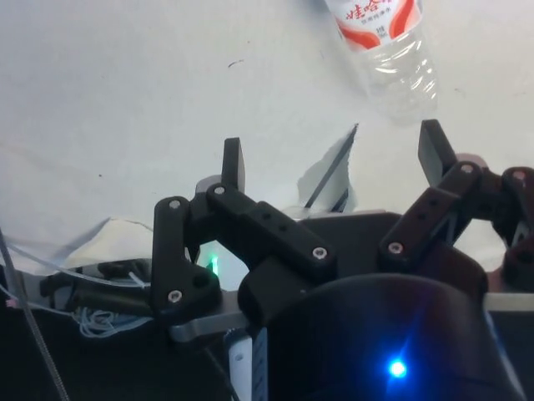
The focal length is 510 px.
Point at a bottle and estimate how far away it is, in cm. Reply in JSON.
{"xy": [380, 31], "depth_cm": 36.8}
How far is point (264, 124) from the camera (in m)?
0.525
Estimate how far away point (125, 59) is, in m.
0.444
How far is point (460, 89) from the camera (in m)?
0.514
